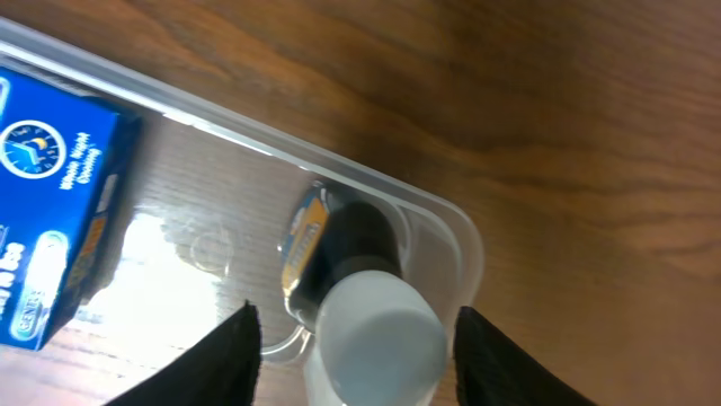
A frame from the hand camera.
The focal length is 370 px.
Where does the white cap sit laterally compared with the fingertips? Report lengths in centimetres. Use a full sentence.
The lateral offset of the white cap from the gripper fingertips is 0.5 centimeters right.
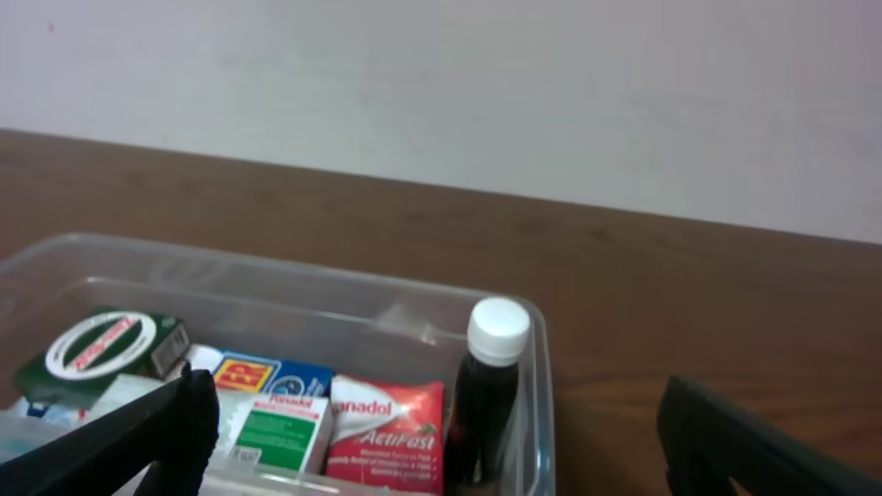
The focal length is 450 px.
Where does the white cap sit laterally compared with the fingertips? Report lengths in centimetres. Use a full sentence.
The lateral offset of the white cap from the gripper fingertips is 3.0 centimeters right.
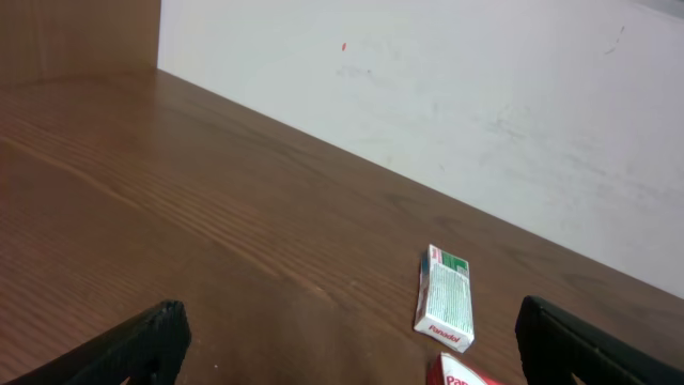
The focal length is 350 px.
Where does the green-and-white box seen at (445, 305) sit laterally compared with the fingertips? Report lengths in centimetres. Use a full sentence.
The lateral offset of the green-and-white box from the gripper fingertips is 9.6 centimeters right.
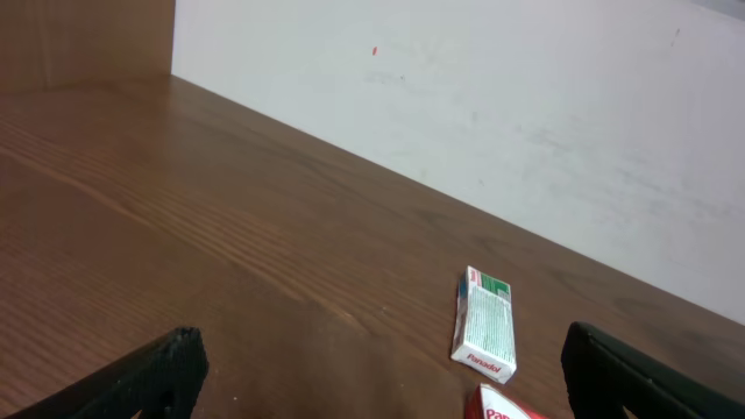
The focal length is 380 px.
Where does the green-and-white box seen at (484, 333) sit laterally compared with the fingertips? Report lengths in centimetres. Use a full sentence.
The lateral offset of the green-and-white box from the gripper fingertips is 9.5 centimeters right.
